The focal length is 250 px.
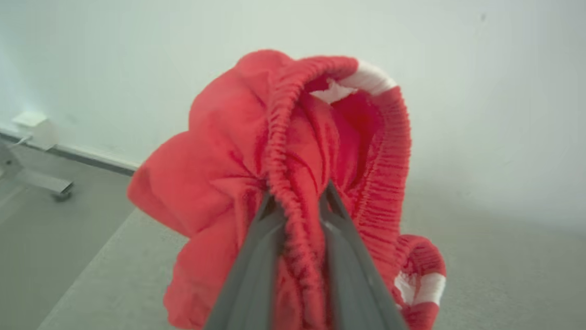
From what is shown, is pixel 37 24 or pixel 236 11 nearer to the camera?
pixel 236 11

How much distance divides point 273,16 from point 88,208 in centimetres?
64.7

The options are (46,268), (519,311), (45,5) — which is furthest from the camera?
(46,268)

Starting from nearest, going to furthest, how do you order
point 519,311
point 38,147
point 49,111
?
point 519,311
point 49,111
point 38,147

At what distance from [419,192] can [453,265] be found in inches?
10.67

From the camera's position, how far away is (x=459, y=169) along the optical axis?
0.50 metres

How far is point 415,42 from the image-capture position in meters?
0.38

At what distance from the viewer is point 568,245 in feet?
1.22

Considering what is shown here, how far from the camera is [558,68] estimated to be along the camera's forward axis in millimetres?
362

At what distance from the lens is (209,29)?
0.43 metres

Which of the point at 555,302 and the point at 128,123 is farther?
the point at 128,123

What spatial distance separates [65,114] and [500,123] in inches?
37.90

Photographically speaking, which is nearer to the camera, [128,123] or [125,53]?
[125,53]

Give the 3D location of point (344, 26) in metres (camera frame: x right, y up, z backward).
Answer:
(0.079, 0.212, -0.391)

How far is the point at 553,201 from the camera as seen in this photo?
1.640 feet

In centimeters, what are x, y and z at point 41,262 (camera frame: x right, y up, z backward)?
(-55.7, -21.6, -51.5)

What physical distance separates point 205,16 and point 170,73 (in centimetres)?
13.9

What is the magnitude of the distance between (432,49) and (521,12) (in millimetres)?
117

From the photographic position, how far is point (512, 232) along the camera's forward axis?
1.222 ft

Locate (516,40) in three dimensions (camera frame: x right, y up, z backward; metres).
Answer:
(0.322, 0.180, -0.354)

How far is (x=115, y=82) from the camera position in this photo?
536 mm

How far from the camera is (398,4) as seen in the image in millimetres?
361

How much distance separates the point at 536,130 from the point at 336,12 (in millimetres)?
397
